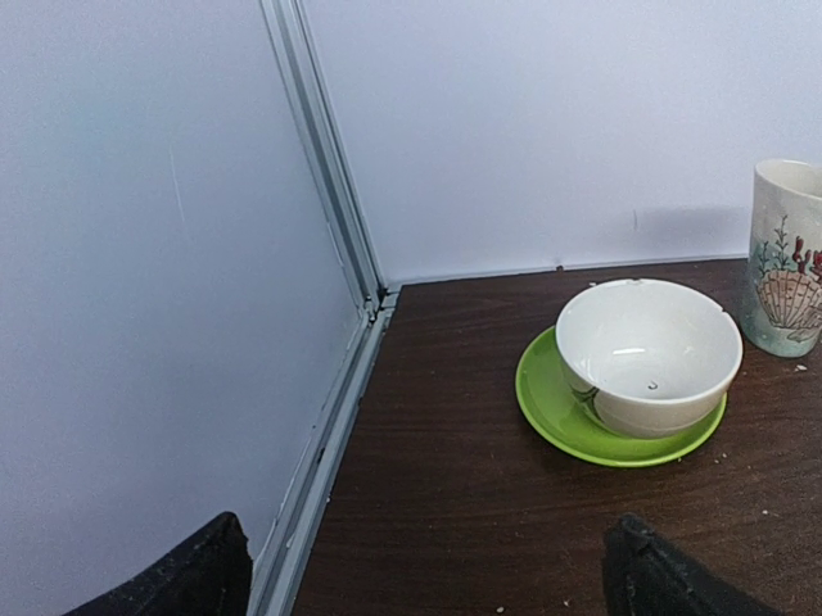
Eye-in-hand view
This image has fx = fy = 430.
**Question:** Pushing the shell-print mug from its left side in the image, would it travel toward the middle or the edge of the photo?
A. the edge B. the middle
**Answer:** A. the edge

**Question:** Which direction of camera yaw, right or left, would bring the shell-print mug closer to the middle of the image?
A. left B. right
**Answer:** B. right

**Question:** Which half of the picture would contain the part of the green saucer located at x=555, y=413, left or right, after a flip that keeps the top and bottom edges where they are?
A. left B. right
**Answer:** A. left

